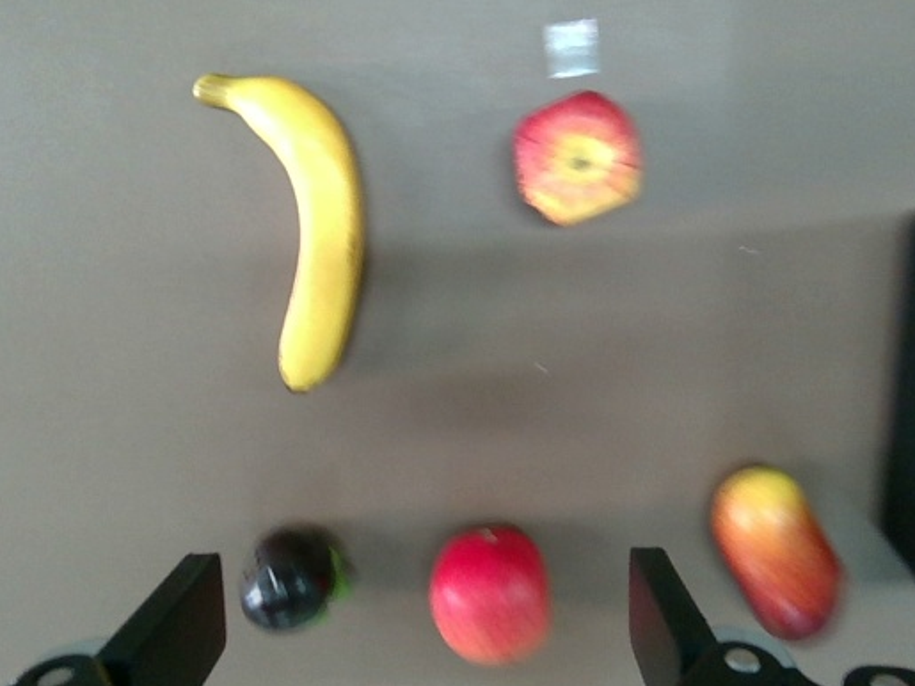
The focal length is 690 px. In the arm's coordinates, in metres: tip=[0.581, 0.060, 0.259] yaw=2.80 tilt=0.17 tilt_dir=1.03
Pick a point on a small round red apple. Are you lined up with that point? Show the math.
Small round red apple: at (491, 592)
Spot straight below the gripper: (471, 296)
Error right in the image: about 0.011 m
Error up in the image: about -0.167 m
Image right, in the arm's axes = (cos(yaw), sin(yaw)) = (cos(2.80), sin(2.80)) = (-0.942, 0.335)
Image up, in the arm's axes = (-sin(yaw), cos(yaw)) = (-0.335, -0.942)
Move = error right * image right + error up * image up = 0.011 * (-0.942, 0.335) + (-0.167) * (-0.335, -0.942) = (0.046, 0.161) m
Goal = tip + move = (0.581, 0.060) + (0.046, 0.161) = (0.627, 0.221) m
Distance to move = sqrt(0.046^2 + 0.161^2) = 0.167 m
Lined up (within 0.02 m)? 0.167 >= 0.02, so no
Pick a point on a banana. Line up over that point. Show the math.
Banana: at (294, 121)
Spot straight below the gripper: (471, 296)
Error right in the image: about -0.094 m
Error up in the image: about 0.107 m
Image right, in the arm's axes = (cos(yaw), sin(yaw)) = (cos(2.80), sin(2.80)) = (-0.942, 0.335)
Image up, in the arm's axes = (-sin(yaw), cos(yaw)) = (-0.335, -0.942)
Move = error right * image right + error up * image up = -0.094 * (-0.942, 0.335) + 0.107 * (-0.335, -0.942) = (0.053, -0.132) m
Goal = tip + move = (0.581, 0.060) + (0.053, -0.132) = (0.634, -0.072) m
Distance to move = sqrt(0.053^2 + (-0.132)^2) = 0.142 m
Already lined up (within 0.02 m)? 0.142 >= 0.02, so no
